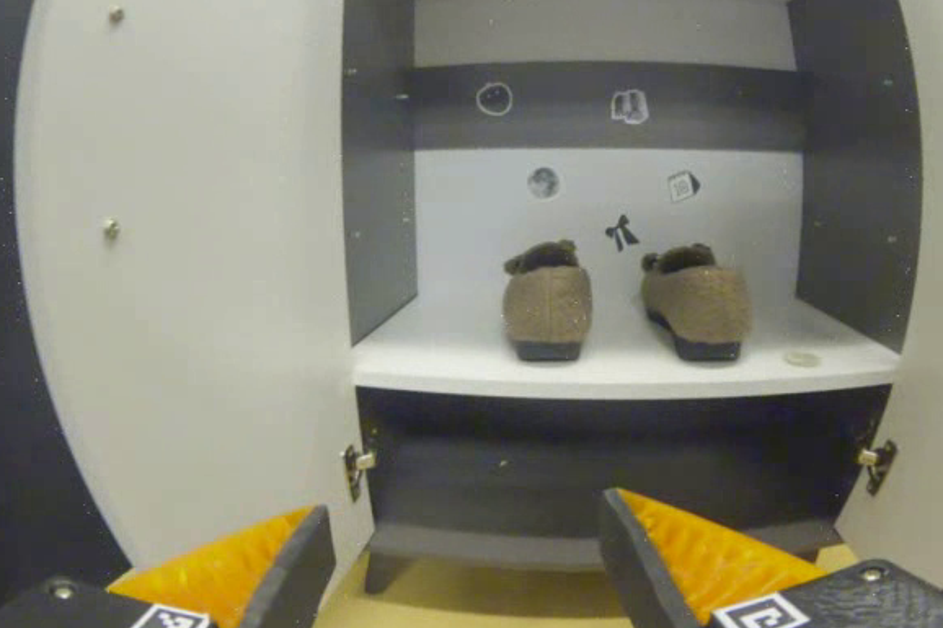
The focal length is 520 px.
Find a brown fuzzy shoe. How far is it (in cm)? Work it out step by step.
Location: (547, 287)
Endpoints: (504, 303), (589, 298)
Size in pixels = sqrt((589 - 504)^2 + (303 - 298)^2) = 85 px
Actual size ≈ 7.1 cm
Distance = focal length * actual size / size in pixels = 520 * 7.1 / 85 = 43.4 cm
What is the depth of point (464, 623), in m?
0.441
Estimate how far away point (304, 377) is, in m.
0.343
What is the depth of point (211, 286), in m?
0.247
